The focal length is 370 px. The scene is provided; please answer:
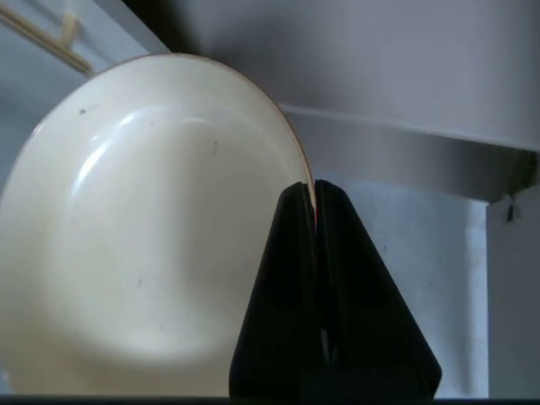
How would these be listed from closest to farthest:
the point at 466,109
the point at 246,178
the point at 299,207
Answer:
the point at 299,207 → the point at 246,178 → the point at 466,109

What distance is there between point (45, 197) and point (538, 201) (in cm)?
46.5

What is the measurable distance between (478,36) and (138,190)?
366mm

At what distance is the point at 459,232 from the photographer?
27.93 inches

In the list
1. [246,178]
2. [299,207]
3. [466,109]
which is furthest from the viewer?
[466,109]

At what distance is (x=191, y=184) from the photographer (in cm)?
17.2

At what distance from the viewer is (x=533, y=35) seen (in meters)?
0.353

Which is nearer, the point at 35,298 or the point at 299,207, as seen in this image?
the point at 299,207

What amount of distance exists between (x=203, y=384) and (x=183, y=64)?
13.2 centimetres

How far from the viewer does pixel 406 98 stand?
37.1cm

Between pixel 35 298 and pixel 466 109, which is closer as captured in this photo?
pixel 35 298

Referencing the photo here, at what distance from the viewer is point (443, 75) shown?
14.35 inches

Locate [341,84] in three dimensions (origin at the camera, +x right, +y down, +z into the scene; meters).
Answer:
(0.076, -0.127, 0.394)

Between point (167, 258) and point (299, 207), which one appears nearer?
point (299, 207)

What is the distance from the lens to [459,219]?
0.710 metres

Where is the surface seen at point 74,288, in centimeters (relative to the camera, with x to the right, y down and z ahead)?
(-8.9, 3.9, 17.3)

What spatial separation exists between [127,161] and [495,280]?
534 millimetres

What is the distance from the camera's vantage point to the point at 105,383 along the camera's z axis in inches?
6.25

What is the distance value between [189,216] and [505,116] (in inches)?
12.83

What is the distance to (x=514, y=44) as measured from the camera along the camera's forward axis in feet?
1.166

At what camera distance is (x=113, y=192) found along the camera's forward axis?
18.0 centimetres

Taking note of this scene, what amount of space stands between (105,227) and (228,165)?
67 mm

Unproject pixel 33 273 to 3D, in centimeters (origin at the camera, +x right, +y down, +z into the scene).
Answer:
(-10.5, 3.2, 16.8)
